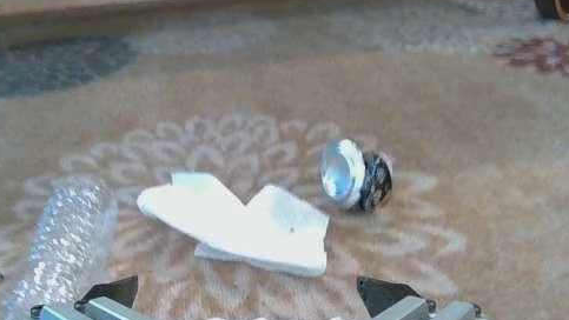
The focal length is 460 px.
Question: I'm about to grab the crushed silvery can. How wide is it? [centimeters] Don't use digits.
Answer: Seven centimetres.

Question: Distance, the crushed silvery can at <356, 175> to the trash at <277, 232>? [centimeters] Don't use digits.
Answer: Nine centimetres.

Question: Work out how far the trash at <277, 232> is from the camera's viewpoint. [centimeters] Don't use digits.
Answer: Forty centimetres.

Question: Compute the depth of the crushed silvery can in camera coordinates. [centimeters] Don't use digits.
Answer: Forty-two centimetres.

